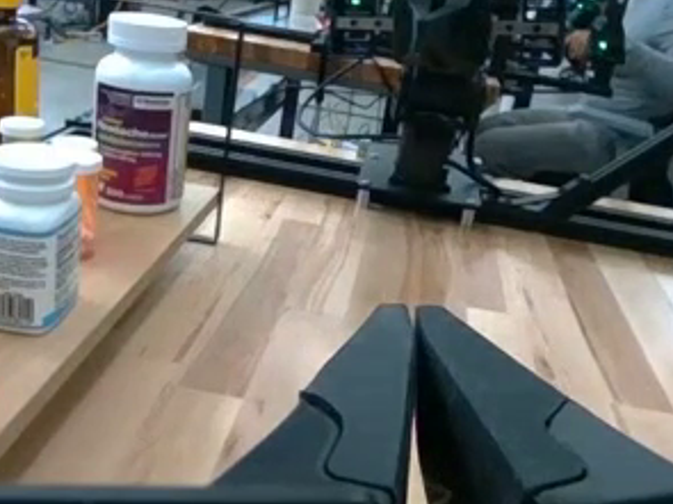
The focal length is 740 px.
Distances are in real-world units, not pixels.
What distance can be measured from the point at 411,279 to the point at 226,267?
0.147 meters

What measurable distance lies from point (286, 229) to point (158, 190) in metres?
0.165

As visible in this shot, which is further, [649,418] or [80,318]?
[649,418]

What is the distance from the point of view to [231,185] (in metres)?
0.734

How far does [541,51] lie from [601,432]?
1.720ft

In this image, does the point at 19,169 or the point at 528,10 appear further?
the point at 528,10

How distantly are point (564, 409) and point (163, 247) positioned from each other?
0.425 meters

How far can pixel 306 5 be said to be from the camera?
1.995 m

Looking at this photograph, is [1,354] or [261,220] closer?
[1,354]

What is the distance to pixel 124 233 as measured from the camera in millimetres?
480

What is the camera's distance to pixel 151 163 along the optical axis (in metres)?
0.498

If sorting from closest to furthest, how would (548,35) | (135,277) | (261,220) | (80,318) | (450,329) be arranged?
(450,329)
(80,318)
(135,277)
(548,35)
(261,220)

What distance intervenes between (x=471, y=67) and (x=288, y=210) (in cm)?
21.0

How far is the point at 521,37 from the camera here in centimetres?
56.7

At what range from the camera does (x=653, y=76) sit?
5.621ft

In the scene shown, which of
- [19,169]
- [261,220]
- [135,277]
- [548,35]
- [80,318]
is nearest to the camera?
[19,169]

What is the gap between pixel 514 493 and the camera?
2.48 inches

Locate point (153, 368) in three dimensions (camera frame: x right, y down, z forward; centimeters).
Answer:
(-10.4, 6.6, 42.8)

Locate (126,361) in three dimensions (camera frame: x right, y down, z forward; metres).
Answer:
(-0.120, 0.062, 0.428)

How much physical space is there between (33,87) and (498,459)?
546mm

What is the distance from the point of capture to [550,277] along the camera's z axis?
639mm

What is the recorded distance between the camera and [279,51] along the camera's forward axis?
1.622 meters

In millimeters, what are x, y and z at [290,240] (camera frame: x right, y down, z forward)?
(-38, -10, 628)
